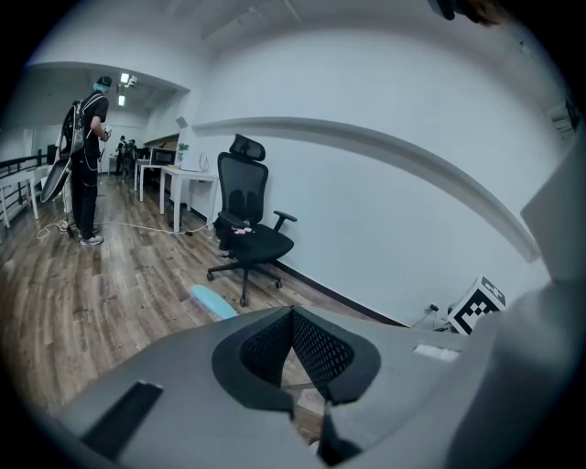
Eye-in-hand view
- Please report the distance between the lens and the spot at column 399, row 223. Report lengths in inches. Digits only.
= 37.0
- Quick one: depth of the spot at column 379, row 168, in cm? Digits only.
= 92.0
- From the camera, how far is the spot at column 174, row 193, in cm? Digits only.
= 215.4
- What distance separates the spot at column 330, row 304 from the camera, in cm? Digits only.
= 124.5
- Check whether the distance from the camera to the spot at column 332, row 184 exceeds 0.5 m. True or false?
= true
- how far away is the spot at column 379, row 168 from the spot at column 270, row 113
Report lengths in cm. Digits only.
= 111.5
